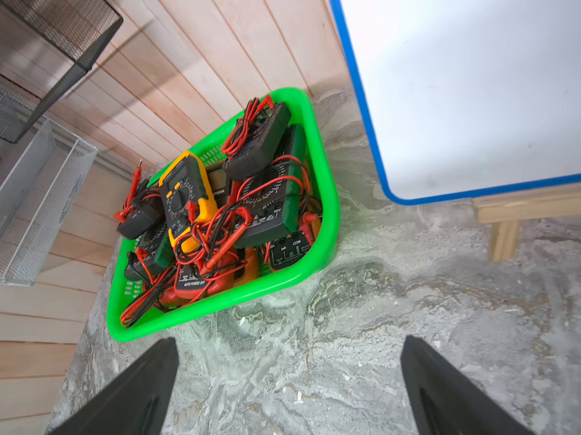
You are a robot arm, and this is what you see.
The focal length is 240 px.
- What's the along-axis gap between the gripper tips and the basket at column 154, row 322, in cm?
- ~15.1 centimetres.
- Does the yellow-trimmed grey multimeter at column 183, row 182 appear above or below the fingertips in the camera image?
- Above.
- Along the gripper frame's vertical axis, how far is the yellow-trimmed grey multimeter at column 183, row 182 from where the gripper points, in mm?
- Down: 26 millimetres.
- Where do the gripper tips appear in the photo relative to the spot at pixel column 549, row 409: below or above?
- Above.
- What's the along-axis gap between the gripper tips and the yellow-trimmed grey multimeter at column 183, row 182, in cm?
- ~25.8 centimetres.
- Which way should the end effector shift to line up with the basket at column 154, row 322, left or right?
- Left.
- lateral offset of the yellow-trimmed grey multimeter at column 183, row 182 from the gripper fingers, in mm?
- Left: 152 millimetres.
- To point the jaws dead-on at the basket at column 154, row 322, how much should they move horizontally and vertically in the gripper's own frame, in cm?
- Left: 17.1 centimetres, then down: 15.9 centimetres.
